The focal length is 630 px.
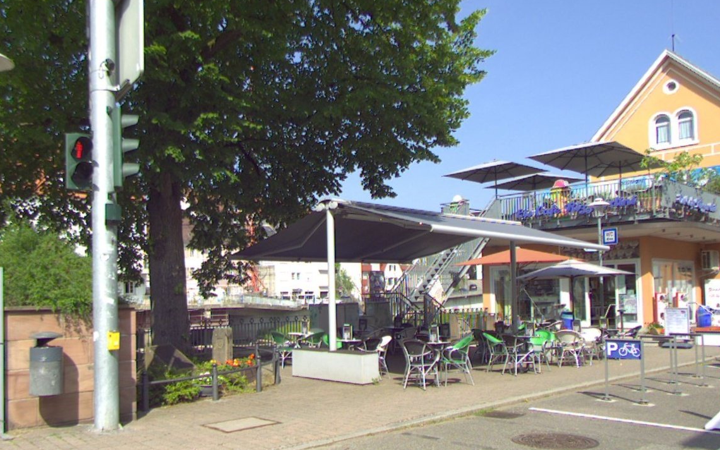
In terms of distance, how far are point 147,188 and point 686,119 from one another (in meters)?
27.4

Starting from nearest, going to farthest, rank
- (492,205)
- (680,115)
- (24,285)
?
1. (24,285)
2. (492,205)
3. (680,115)

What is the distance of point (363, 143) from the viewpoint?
13191 mm

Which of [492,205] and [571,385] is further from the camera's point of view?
[492,205]

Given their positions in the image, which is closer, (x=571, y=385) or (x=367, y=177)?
(x=571, y=385)

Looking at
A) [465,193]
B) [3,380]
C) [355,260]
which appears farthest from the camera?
[465,193]

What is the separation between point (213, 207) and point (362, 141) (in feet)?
12.7

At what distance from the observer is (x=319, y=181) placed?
50.2 feet

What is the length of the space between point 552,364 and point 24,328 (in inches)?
458

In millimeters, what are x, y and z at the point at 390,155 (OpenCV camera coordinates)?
(576, -1337, 12912)

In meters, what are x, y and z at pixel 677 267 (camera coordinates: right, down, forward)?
(10.70, 1.45, 23.10)

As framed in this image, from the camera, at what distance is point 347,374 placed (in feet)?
37.2

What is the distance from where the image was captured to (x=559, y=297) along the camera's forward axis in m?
23.6

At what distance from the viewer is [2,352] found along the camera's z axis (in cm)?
614

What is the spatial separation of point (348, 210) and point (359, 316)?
5694mm

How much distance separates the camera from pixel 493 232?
38.8ft

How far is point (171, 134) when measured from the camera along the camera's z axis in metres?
10.9

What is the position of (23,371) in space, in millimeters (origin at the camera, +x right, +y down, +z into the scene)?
(-3652, 1521, 6325)

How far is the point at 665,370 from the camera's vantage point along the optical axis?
44.5 ft

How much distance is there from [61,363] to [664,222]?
726 inches

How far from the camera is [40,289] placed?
21.7 ft

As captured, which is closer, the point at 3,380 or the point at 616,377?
the point at 3,380

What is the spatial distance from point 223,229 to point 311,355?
677cm
